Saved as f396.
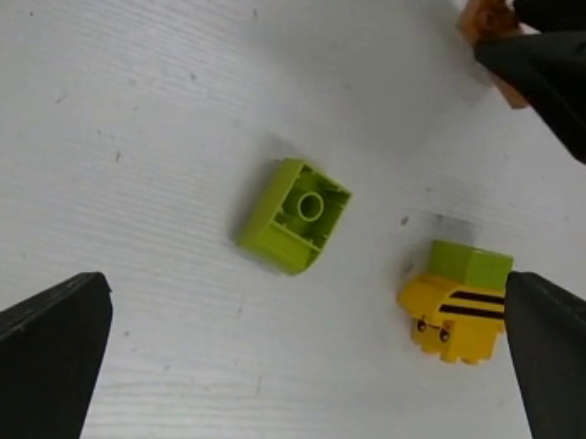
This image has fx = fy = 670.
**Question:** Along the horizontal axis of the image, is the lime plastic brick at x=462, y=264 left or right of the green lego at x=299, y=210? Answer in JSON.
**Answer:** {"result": "right"}

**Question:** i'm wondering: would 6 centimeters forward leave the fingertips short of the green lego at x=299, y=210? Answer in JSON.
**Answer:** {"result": true}

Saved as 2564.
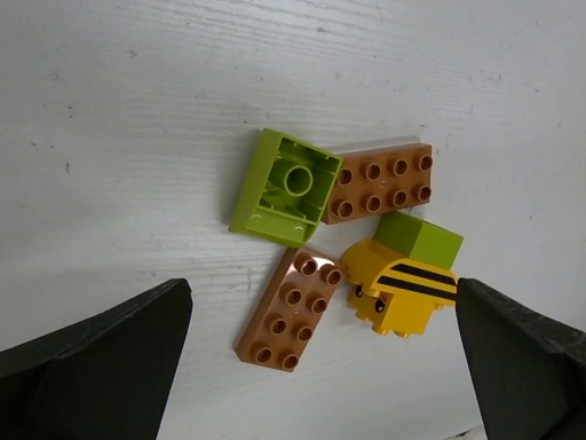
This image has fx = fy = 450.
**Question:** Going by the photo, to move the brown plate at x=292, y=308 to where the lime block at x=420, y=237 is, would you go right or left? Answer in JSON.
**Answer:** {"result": "right"}

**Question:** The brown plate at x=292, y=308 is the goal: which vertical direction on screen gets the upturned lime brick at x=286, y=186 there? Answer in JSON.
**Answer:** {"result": "down"}

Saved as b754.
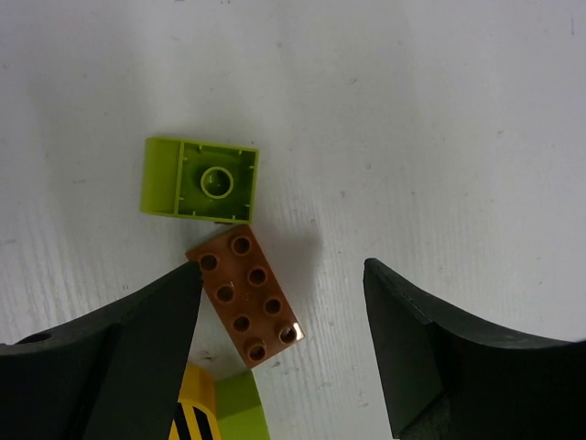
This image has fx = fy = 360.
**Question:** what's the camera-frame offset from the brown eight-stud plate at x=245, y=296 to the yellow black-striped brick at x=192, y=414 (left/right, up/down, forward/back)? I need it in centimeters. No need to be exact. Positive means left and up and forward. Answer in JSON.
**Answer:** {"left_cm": 2, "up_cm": -4, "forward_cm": -2}

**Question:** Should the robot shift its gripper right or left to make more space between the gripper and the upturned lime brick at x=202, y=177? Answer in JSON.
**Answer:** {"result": "right"}

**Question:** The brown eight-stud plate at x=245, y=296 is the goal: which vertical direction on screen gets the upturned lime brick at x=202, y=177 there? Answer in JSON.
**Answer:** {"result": "down"}

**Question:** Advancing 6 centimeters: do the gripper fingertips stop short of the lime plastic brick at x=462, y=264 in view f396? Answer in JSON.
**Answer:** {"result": true}

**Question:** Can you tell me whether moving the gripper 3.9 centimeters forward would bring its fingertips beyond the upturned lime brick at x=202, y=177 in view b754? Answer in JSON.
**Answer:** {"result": true}

